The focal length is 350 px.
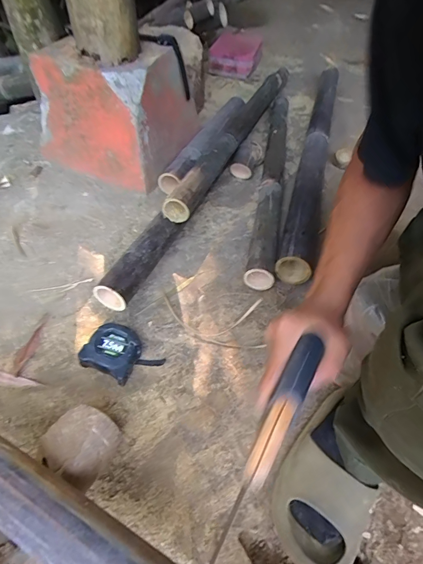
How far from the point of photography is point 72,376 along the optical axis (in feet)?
1.845

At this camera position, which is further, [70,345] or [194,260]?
[194,260]

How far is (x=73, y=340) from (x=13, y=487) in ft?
0.956

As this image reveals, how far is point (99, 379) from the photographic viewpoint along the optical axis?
1.834 ft

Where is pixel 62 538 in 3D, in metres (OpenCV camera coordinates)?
(-0.131, 0.226, 0.310)

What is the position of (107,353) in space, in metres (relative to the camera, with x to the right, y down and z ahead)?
(-0.162, 0.111, 0.547)

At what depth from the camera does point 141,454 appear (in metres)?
0.490

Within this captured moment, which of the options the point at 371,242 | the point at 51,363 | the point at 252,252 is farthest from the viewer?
the point at 252,252

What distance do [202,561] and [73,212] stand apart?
2.245 feet

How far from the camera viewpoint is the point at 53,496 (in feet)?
1.101

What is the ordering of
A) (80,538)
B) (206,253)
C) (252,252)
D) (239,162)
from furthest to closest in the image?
1. (239,162)
2. (206,253)
3. (252,252)
4. (80,538)

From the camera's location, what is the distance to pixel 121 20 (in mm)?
673

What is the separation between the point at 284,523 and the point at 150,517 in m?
0.166

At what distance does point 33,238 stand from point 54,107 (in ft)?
0.971

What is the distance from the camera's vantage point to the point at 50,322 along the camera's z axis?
0.616 metres

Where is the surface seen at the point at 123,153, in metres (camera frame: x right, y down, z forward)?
(-0.199, -0.293, 0.802)

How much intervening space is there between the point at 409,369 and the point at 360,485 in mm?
308

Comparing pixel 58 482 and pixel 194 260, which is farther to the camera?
pixel 194 260

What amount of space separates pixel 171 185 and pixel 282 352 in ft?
2.034

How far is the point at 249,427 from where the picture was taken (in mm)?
516

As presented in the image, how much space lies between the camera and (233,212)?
834 millimetres

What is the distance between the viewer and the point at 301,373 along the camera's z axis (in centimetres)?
32.3

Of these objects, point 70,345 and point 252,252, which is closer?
point 70,345
